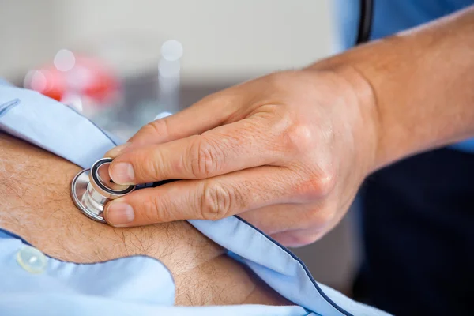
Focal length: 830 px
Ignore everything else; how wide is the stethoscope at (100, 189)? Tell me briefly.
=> Somewhere near 1.5 inches.
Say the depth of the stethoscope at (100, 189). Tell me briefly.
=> It's 20.2 inches away.
